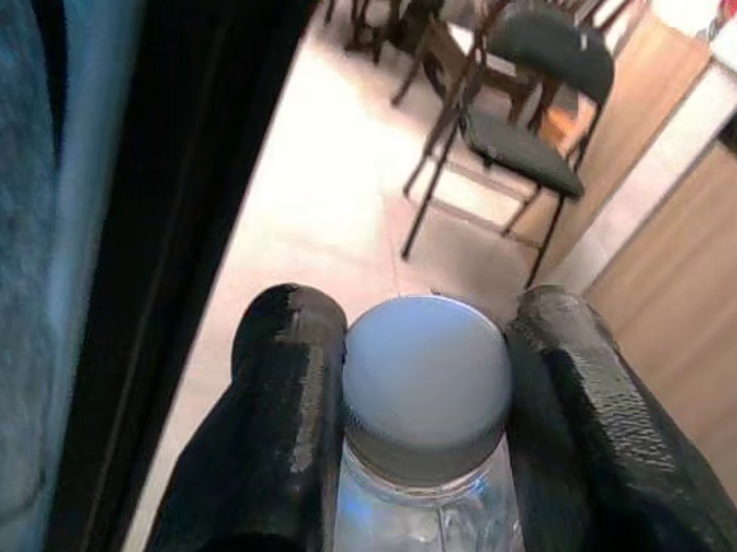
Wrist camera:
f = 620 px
Query: Let me know the depth of the white cap located at (428, 368). Roughly is fine.
Result: 9 centimetres
Query: how far away is the spot at pixel (565, 293) from the camera in this shot
Roughly is fine.
Result: 9 centimetres
Query: Along the optical axis, what's the offset from the spot at pixel (509, 353) to the spot at pixel (111, 331)? Roughly is fine.
Result: 26 centimetres
Query: What's the z-distance of the spot at pixel (438, 391) from the camera? Roughly is fine.
Result: 9 centimetres
Query: hey which is further back, the spot at pixel (203, 55) or the spot at pixel (37, 391)
Result: the spot at pixel (37, 391)
Query: From where this photo was taken, how far away is the spot at pixel (127, 297)? Roughly is fine.
Result: 34 centimetres
